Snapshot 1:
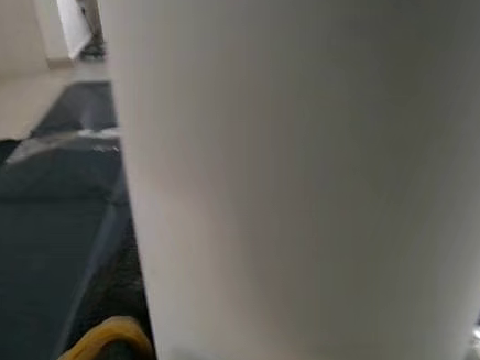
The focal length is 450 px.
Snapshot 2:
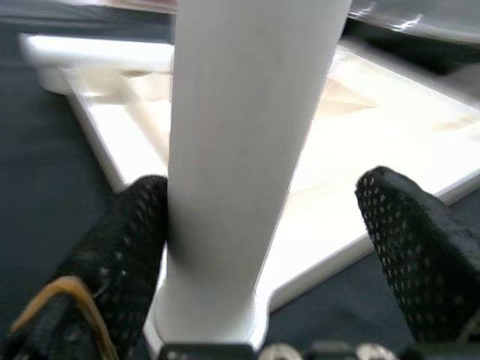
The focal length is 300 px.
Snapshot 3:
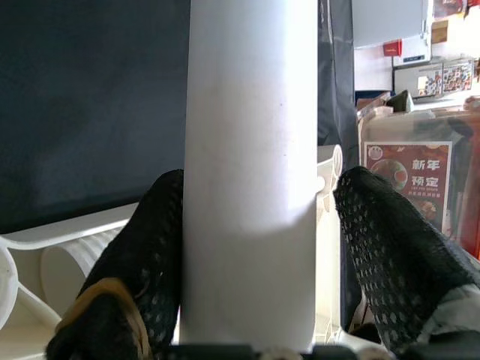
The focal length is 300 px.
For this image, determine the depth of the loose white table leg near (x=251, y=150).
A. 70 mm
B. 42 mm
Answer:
A. 70 mm
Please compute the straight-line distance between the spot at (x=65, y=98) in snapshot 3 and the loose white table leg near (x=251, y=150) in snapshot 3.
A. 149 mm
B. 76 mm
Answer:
A. 149 mm
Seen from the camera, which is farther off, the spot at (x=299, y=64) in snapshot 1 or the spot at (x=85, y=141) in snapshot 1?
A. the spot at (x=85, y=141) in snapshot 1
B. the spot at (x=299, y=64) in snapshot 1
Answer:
A. the spot at (x=85, y=141) in snapshot 1
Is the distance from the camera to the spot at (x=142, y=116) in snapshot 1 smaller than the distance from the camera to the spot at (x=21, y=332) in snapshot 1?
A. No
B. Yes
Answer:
B. Yes
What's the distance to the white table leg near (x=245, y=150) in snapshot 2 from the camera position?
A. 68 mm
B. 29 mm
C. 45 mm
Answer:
A. 68 mm
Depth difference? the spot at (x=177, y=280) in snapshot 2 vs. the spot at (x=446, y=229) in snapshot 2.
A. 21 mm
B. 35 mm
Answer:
B. 35 mm
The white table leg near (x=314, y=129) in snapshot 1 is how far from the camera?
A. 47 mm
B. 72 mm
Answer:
A. 47 mm
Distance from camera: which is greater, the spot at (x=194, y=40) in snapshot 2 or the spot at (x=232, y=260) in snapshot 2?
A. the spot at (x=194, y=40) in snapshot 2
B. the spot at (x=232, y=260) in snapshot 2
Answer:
B. the spot at (x=232, y=260) in snapshot 2
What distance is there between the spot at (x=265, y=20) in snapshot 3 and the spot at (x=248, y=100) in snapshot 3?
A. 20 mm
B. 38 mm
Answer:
A. 20 mm
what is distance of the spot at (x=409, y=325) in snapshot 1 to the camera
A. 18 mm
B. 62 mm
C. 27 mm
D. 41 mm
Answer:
B. 62 mm
